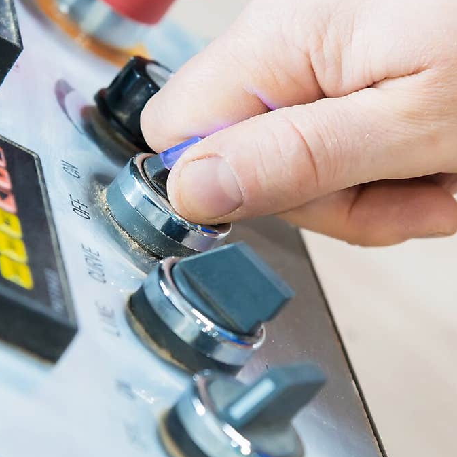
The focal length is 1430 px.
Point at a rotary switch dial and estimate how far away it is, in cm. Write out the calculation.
Pixel: (209, 307)
Edge pixels: (134, 326), (290, 288)
Size in the image = √((290 − 134)² + (326 − 288)²) = 161 px
Actual size ≈ 3.4 cm
Depth = focal length × actual size / size in the image = 1430 × 3.4 / 161 = 30.2 cm
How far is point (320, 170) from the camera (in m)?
0.365
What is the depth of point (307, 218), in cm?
45.5
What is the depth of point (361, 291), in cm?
47.9
